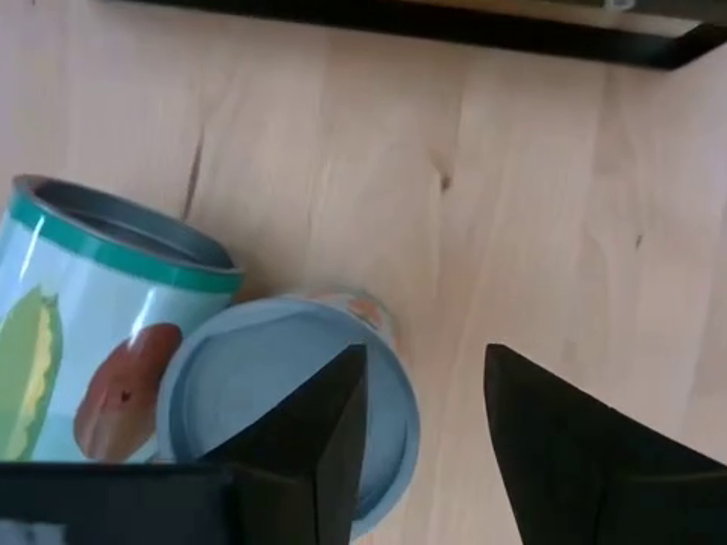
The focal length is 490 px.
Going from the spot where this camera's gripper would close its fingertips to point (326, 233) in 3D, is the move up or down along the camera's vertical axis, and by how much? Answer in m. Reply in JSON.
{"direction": "up", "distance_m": 0.034}

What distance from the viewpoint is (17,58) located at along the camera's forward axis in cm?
17.6

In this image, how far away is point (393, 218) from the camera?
0.174 meters

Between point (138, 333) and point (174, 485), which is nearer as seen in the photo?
point (174, 485)

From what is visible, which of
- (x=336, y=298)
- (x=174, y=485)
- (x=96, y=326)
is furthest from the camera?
(x=336, y=298)

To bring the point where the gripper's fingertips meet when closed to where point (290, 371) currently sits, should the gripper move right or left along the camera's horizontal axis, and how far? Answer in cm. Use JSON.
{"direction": "left", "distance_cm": 3.2}

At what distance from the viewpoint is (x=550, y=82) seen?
16.8 cm

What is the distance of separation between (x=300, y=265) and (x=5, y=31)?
0.132 m

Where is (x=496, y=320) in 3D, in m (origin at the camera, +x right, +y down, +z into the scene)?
(0.048, 0.017, 0.175)

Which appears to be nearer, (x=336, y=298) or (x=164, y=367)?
(x=164, y=367)

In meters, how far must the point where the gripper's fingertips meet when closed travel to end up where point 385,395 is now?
0.021

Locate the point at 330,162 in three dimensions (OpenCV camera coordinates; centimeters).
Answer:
(-1.1, -3.9, 17.3)

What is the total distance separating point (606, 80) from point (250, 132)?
0.411ft

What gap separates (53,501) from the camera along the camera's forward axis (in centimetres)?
3.6

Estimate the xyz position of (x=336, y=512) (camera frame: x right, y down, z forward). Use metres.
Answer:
(-0.004, 0.035, 0.072)

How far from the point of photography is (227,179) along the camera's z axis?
17.5cm

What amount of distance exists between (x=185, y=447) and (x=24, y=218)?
0.067 metres

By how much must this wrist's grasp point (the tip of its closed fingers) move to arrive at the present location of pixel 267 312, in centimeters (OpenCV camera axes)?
(-3.7, -1.0, 1.4)

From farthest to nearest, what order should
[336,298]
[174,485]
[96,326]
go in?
[336,298]
[96,326]
[174,485]

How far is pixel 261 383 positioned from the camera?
12.5cm

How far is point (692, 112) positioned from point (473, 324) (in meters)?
0.107

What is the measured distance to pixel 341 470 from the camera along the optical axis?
73 mm

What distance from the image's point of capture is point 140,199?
6.98 inches

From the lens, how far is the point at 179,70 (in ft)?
0.568

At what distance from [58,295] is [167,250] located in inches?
1.72

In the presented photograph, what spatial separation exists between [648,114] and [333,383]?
0.504ft

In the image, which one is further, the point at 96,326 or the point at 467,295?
the point at 467,295
